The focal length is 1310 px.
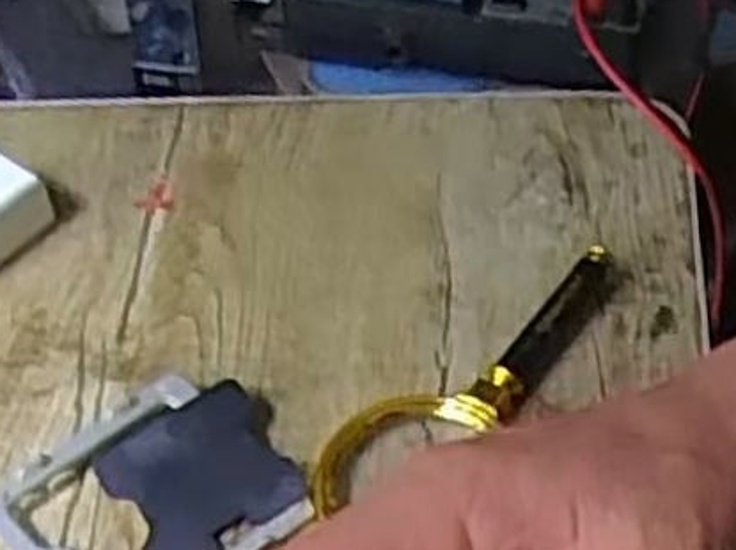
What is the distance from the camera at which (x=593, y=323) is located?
47.7 cm

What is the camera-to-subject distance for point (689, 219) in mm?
519

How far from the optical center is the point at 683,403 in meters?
0.309

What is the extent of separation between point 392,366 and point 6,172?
0.185 metres

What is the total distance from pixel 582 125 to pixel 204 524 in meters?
0.248

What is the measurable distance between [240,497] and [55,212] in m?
0.177

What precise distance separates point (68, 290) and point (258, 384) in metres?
0.097

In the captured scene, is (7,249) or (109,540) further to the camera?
(7,249)

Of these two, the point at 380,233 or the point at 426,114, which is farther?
the point at 426,114

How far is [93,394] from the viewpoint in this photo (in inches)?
19.04

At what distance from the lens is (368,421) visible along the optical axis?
0.444 meters

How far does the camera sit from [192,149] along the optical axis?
0.584m

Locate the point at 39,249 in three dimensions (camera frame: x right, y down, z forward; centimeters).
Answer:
(-13.4, -1.0, 54.5)

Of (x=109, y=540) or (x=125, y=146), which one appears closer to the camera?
(x=109, y=540)

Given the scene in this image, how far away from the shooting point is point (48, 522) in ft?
1.453

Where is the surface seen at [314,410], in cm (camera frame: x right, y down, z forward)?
(-1.9, 4.8, 46.3)

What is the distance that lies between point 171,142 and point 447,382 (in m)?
0.193

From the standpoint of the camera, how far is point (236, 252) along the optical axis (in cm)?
53.1

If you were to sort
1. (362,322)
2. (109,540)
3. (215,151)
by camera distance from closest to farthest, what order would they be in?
(109,540) < (362,322) < (215,151)

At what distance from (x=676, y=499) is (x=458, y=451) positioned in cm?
4.8

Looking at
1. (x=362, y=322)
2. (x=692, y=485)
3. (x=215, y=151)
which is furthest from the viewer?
(x=215, y=151)

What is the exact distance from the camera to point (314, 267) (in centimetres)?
51.8

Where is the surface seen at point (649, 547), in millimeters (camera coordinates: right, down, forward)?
(57, 55, 258)
